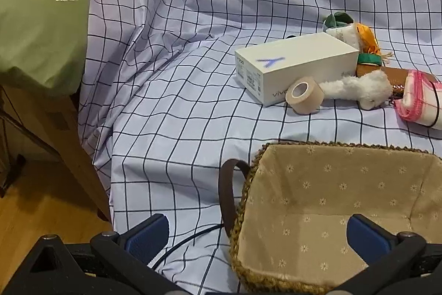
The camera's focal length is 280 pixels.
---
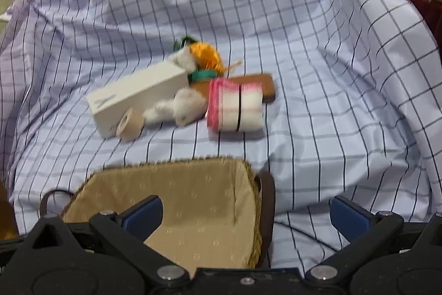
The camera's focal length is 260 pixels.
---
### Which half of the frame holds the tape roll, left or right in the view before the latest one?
right

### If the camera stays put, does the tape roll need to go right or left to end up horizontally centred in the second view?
right

